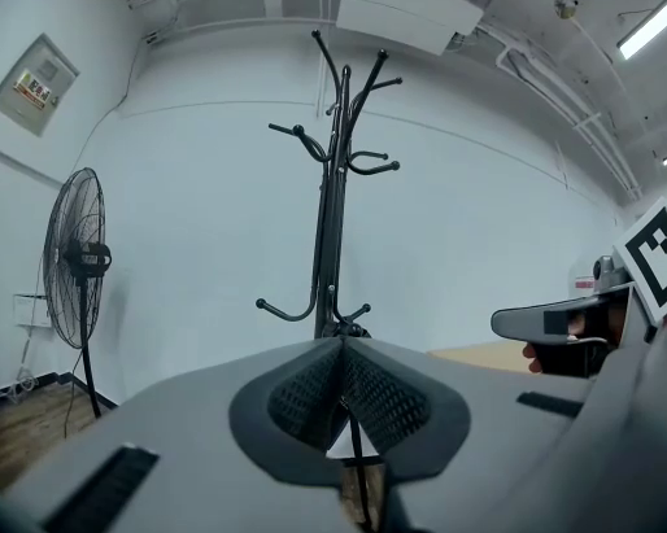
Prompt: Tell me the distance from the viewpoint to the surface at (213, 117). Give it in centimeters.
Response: 96.5 centimeters

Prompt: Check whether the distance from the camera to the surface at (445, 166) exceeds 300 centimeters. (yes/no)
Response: No

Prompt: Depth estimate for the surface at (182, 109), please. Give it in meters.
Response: 0.943 meters

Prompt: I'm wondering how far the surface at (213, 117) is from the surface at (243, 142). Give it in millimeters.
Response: 345 millimeters

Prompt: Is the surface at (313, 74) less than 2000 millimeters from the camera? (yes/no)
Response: Yes

